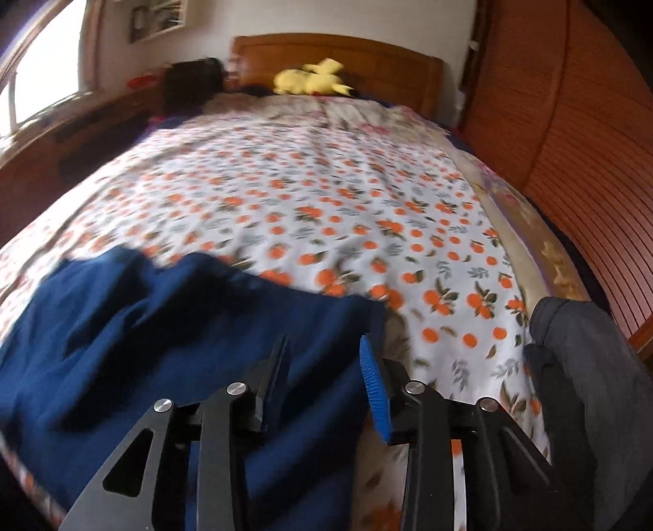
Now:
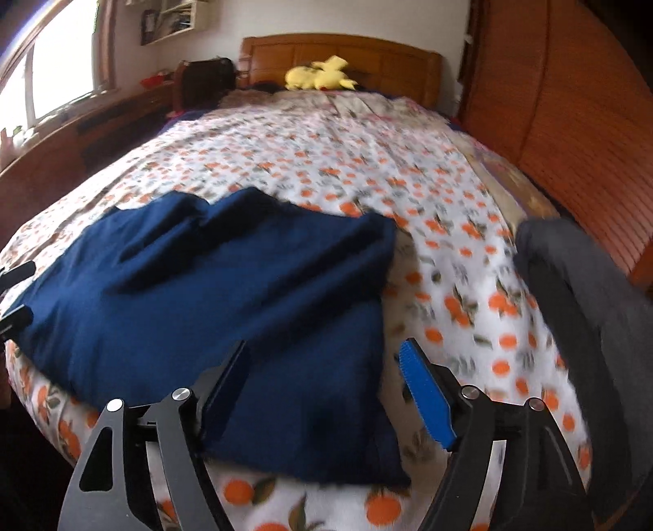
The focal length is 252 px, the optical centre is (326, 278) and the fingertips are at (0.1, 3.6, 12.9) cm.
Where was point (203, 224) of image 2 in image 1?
[138, 324]
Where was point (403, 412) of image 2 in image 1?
out of view
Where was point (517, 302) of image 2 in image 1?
[520, 414]
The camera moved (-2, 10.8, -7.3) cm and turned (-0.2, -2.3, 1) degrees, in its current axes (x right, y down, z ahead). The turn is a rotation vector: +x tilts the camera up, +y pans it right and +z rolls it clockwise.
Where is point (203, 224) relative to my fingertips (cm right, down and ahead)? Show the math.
Same point in image 1: (138, 324)
Lens distortion: too large to triangulate
Depth by eye ~ 26.1 cm
Right of the camera ~ -14.2 cm
Down from the camera ~ -6.2 cm
Offset = (right, down, depth) - fingertips = (-14.2, -6.2, 26.1) - (0.1, 3.6, 12.9) = (-14.3, -9.8, 13.2) cm
Between the fingers? no
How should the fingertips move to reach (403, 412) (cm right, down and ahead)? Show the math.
Same point in image 1: out of view, so can't triangulate
Depth by eye ~ 15.4 cm
Right of the camera ~ 5.5 cm
Down from the camera ~ 9.5 cm
Offset = (right, down, depth) - fingertips = (5.5, 9.5, 15.4) - (0.1, 3.6, 12.9) = (5.4, 5.9, 2.5) cm
Between the fingers? no
